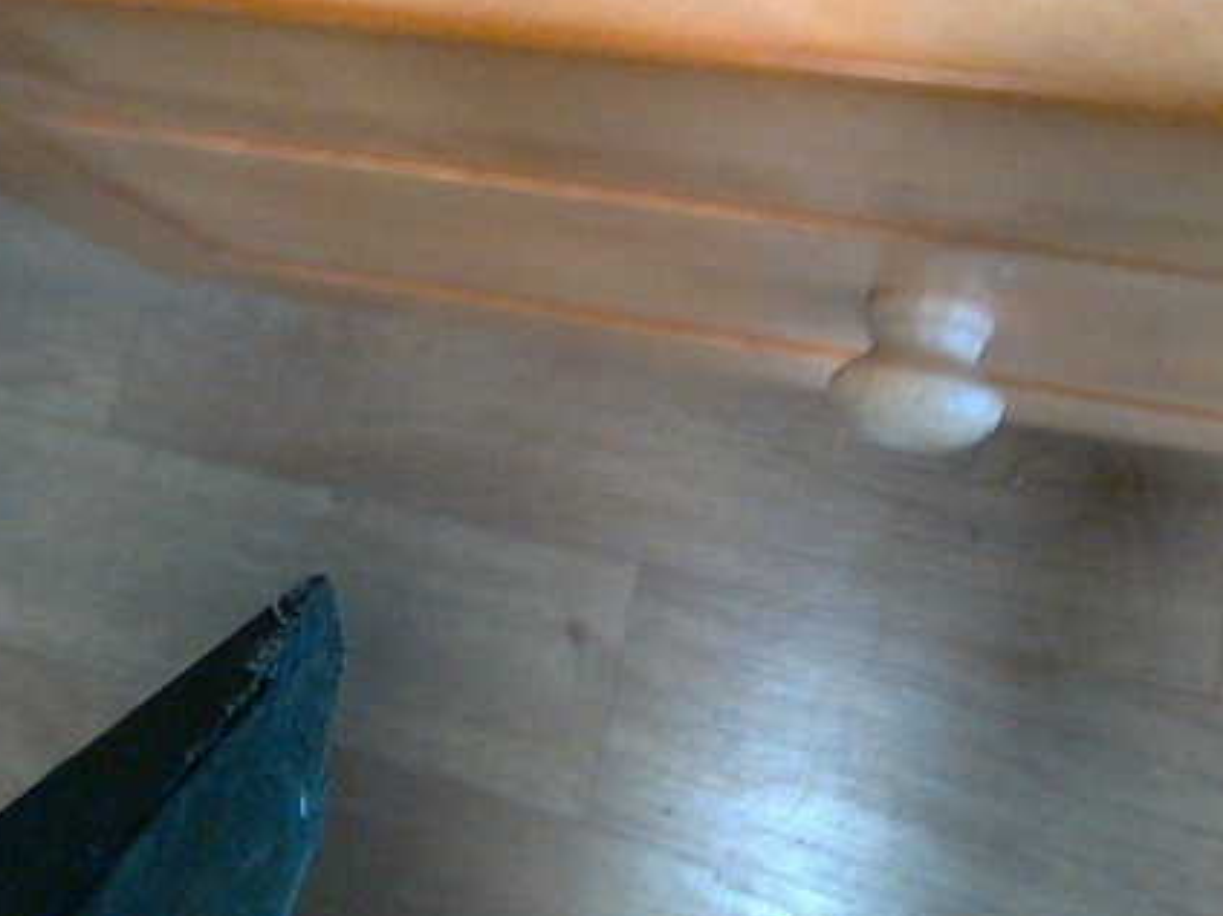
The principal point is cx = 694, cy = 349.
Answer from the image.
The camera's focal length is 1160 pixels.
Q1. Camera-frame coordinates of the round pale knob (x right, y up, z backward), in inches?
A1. (1.2, -0.2, -6.3)

